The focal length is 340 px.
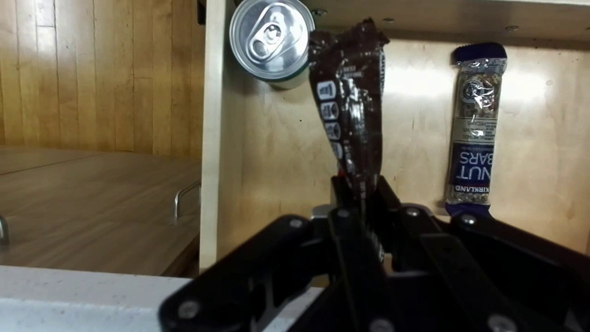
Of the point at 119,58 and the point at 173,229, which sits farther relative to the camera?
the point at 119,58

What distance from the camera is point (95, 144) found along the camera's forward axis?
1.048 metres

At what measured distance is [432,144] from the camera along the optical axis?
321 mm

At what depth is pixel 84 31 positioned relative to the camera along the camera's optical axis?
1.003m

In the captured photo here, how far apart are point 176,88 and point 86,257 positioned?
2.639 feet

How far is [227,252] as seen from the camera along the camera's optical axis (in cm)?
28.4

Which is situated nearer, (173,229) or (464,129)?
(464,129)

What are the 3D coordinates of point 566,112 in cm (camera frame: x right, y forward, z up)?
(25.0, 31.4, 4.6)

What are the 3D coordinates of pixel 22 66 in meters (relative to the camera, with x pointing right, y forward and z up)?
(-0.836, 1.022, 0.290)

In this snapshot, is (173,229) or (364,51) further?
(173,229)

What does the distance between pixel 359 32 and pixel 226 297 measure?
0.360ft

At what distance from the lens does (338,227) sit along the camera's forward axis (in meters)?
0.112

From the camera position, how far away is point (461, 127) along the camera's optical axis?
12.04 inches

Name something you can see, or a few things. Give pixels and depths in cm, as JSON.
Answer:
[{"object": "drawer", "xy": [281, 147], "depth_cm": 32.6}, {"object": "wrapped bar", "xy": [352, 101], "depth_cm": 13.6}]

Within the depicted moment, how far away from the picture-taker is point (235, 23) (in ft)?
0.694

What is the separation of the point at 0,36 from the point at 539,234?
1395mm

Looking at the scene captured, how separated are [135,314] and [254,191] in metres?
0.167

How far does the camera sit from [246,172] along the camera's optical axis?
1.083 feet
